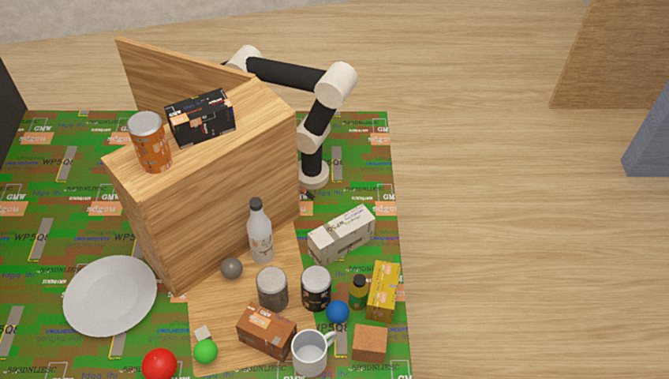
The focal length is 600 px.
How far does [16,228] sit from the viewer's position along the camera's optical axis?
5.313 ft

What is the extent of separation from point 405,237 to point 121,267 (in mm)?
1434

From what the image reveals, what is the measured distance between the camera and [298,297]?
4.949 ft

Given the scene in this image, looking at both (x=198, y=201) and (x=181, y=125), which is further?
(x=198, y=201)

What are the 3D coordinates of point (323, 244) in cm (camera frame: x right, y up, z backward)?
(-2.8, -13.6, -149.3)

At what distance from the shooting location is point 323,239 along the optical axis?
4.927 feet

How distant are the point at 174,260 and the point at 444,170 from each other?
1.800m

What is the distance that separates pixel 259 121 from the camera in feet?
4.364

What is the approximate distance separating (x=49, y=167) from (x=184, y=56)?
607 mm

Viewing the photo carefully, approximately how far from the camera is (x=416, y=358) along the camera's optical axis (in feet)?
7.668

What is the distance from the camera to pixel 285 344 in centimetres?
135.7

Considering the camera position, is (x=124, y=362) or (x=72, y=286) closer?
(x=124, y=362)

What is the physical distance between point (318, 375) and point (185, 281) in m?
0.396

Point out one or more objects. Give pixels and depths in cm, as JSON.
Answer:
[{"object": "box", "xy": [267, 332], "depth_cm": 135.8}, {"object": "bottle", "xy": [358, 292], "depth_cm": 142.1}, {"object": "ball", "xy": [231, 268], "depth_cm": 149.5}, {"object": "mug", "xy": [311, 350], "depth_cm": 141.8}]

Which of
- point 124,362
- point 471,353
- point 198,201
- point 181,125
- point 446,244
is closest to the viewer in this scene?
point 181,125

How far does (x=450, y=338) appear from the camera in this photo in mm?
2392

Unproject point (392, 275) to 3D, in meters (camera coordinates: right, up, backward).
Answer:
(0.141, -0.208, -1.464)

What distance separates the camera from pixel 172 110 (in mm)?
1244
